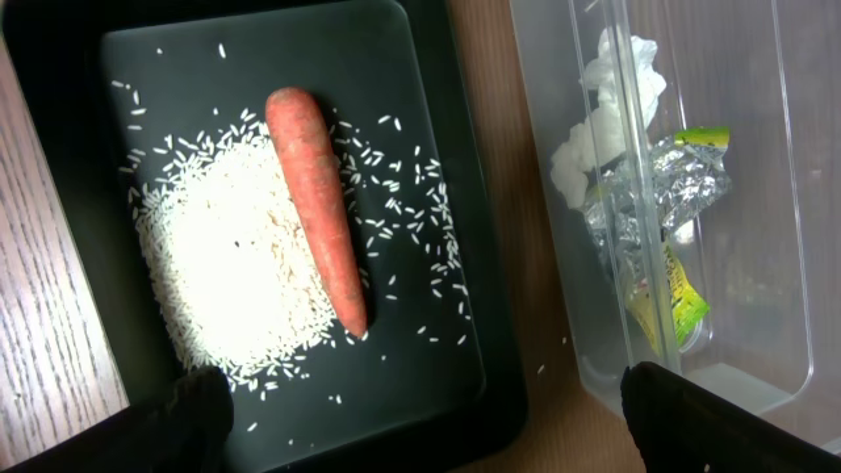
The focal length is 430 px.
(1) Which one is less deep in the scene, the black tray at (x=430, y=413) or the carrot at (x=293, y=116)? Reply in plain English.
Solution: Weighing the black tray at (x=430, y=413) against the carrot at (x=293, y=116) for camera distance, the nearer is the carrot.
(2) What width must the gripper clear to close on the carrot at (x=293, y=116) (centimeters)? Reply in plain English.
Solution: The physical width of the carrot at (x=293, y=116) comes out to 2.3 centimeters.
